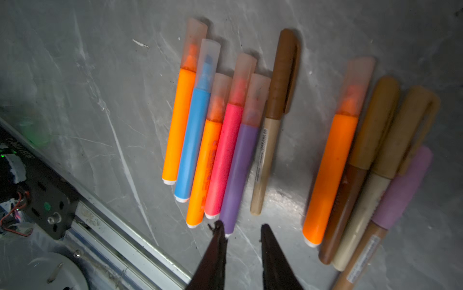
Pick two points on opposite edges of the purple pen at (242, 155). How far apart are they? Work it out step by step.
True size ≈ 1.6 cm
Opposite edges: (233, 153), (252, 158)
Apparent size = √((252 - 233)² + (158 - 153)²) = 20 px
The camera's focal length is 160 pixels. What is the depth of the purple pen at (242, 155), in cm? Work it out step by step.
Depth = focal length · true size / apparent size = 160 · 1.6 / 20 = 12.8 cm
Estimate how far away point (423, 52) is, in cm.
10.5
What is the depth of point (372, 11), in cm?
10.8
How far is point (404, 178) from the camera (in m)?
0.109
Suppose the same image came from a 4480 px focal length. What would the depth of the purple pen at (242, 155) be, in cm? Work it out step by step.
Depth = focal length · true size / apparent size = 4480 · 1.6 / 20 = 358.4 cm
